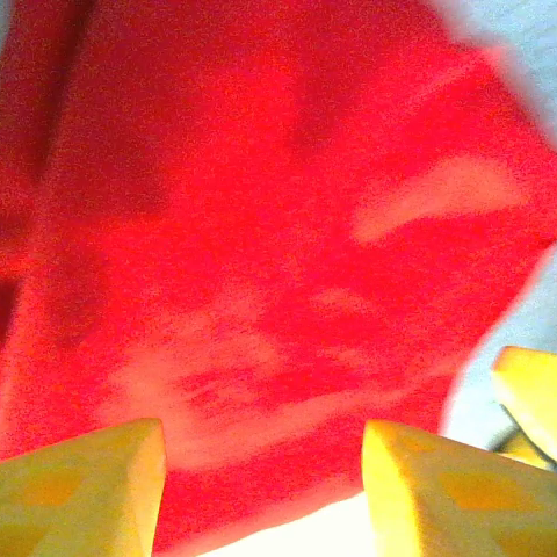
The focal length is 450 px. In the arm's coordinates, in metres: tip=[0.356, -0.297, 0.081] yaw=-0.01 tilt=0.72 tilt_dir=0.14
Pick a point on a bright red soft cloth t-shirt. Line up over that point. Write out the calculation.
Bright red soft cloth t-shirt: pixel (254, 219)
Going straight down, the gripper lands at: (126, 331)
Error right in the image ≈ 0.051 m
Error up in the image ≈ 0.028 m
Image right, in the arm's axes = (cos(yaw), sin(yaw)) = (cos(-0.01), sin(-0.01)) = (1.000, -0.010)
Image up, in the arm's axes = (-sin(yaw), cos(yaw)) = (0.010, 1.000)
Move = error right · image right + error up · image up = 0.051 · (1.000, -0.010) + 0.028 · (0.010, 1.000) = (0.051, 0.027) m
Target = tip + move = (0.356, -0.297) + (0.051, 0.027) = (0.407, -0.270) m
Distance to move = √(0.051² + 0.027²) = 0.058 m
Already lined up (within 0.02 m)? 0.058 ≥ 0.02, so no
